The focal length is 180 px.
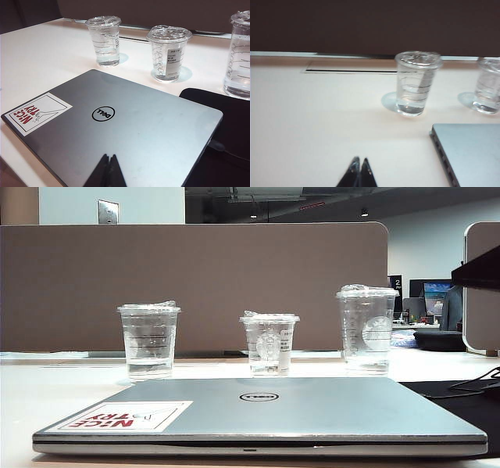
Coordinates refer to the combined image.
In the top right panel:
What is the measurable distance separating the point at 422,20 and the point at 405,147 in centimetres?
50.3

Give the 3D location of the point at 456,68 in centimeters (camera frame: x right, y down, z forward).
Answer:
(30.1, -10.0, 68.6)

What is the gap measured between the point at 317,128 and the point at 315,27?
431 millimetres

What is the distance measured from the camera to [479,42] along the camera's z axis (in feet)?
2.327

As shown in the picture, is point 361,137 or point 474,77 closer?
point 361,137

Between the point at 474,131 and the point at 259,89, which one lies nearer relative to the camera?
the point at 474,131

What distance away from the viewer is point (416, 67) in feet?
1.094

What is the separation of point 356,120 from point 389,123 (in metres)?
0.069

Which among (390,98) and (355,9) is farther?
(355,9)

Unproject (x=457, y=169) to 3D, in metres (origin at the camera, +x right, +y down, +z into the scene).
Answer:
(0.114, 0.109, 0.258)

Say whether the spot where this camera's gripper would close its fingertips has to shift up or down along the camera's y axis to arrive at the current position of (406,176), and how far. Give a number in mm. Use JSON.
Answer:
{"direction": "down", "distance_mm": 86}

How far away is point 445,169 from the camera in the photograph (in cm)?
28.1

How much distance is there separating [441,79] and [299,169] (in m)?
0.487

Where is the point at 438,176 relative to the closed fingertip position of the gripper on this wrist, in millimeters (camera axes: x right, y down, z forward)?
(100, 87, 175)

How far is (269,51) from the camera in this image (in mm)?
671

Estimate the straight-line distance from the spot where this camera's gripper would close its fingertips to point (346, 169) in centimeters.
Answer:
19.8

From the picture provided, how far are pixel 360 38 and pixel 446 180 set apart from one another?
551 mm

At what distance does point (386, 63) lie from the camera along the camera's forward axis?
69.9cm

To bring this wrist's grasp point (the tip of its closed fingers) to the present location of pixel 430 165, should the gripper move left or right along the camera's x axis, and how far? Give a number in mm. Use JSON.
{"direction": "right", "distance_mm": 93}

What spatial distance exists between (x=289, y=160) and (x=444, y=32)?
0.650 metres

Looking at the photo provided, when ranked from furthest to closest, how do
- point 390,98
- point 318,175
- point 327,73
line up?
point 327,73
point 390,98
point 318,175

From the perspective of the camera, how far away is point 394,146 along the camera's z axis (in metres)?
0.318

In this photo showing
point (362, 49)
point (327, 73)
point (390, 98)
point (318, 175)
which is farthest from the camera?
point (362, 49)

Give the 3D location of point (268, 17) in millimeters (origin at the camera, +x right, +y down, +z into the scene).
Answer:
(-373, -259, 605)

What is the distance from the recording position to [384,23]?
64.2 cm

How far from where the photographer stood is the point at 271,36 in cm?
63.9

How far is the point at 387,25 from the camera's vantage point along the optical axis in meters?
0.646
